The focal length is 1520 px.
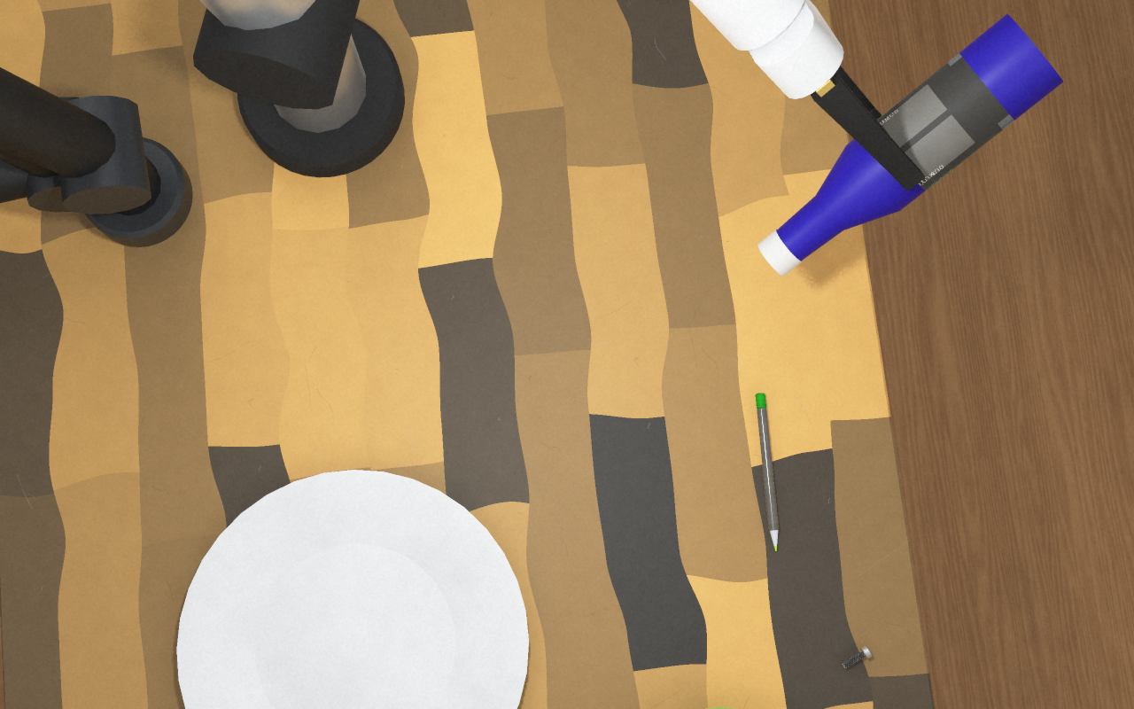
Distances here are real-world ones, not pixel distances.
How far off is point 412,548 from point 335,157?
309 millimetres

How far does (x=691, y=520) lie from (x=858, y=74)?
1043 mm

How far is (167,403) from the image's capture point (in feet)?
3.887

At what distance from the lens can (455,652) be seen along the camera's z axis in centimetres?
114.7

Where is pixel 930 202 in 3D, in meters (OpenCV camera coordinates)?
(0.480, -0.200, 2.001)

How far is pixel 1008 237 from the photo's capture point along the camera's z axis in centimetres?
199.3

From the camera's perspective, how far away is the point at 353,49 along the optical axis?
112.3 cm

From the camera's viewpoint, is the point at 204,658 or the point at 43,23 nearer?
the point at 204,658

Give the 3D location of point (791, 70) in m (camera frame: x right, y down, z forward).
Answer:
(0.141, -0.179, 0.955)

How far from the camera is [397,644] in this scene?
114.8 cm

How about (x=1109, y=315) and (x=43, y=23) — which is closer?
(x=43, y=23)

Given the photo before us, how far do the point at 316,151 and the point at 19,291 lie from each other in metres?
0.262

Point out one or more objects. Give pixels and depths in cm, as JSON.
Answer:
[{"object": "bolt", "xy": [858, 657], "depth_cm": 114.5}]

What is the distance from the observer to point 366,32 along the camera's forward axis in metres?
1.203

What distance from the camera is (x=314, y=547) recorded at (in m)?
1.160

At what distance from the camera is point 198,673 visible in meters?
1.133

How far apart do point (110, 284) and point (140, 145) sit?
0.485 feet

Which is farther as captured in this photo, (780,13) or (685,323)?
(685,323)
